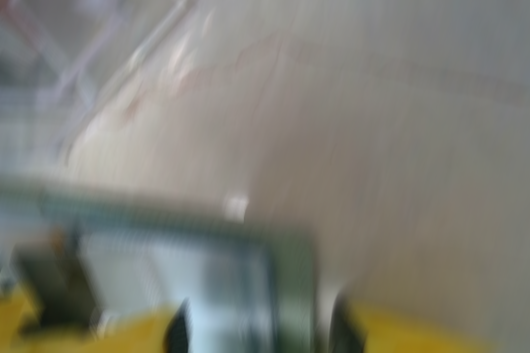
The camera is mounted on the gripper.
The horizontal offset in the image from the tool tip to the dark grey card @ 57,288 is 7.0 centimetres to the left.
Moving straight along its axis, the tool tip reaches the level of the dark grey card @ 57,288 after 2.4 centimetres.
